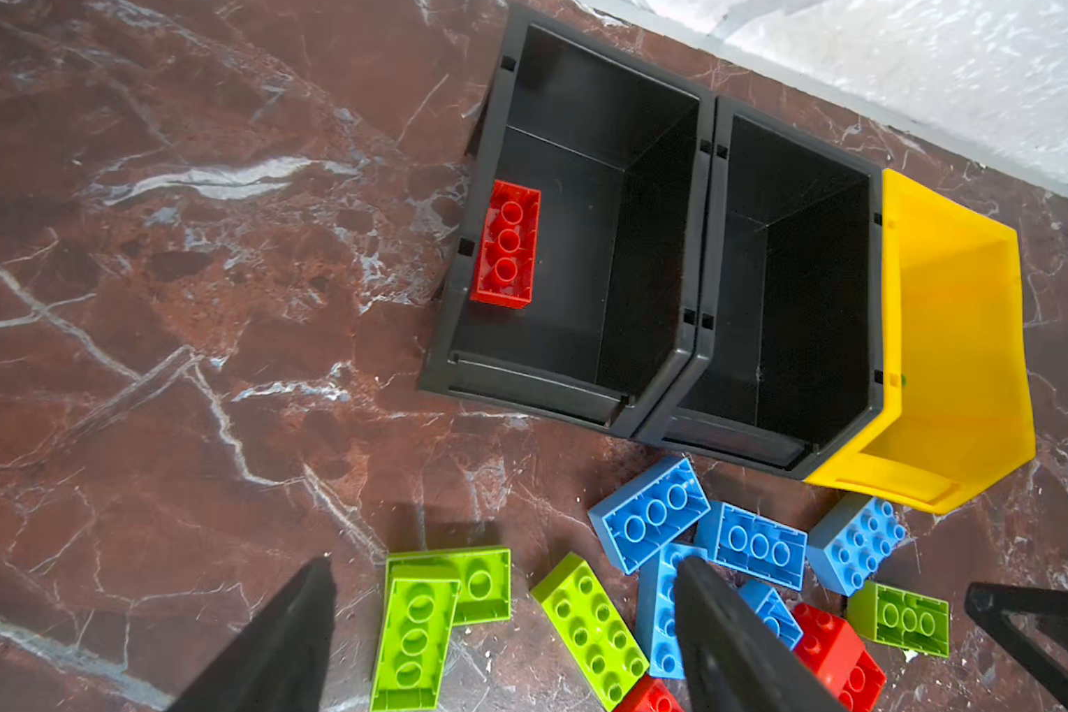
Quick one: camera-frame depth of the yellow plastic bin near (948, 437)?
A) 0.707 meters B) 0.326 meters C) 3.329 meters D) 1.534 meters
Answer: B) 0.326 meters
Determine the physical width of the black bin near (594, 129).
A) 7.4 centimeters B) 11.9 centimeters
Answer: B) 11.9 centimeters
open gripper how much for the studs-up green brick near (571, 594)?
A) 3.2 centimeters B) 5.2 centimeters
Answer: A) 3.2 centimeters
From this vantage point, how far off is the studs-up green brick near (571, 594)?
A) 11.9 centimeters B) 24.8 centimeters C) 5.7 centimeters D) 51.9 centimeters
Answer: B) 24.8 centimeters
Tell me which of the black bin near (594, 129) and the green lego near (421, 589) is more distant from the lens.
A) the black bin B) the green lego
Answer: A) the black bin
